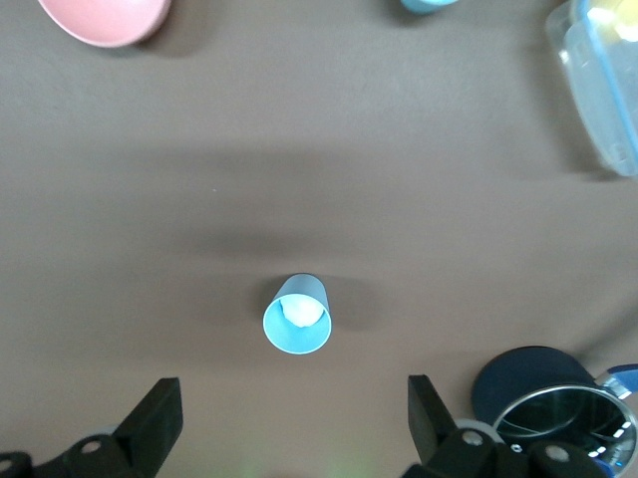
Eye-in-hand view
Advance the TCP 20 centimeters along its approach direction: would it remain short of the light-blue cup near (x=311, y=338)? Return a boolean.
=> True
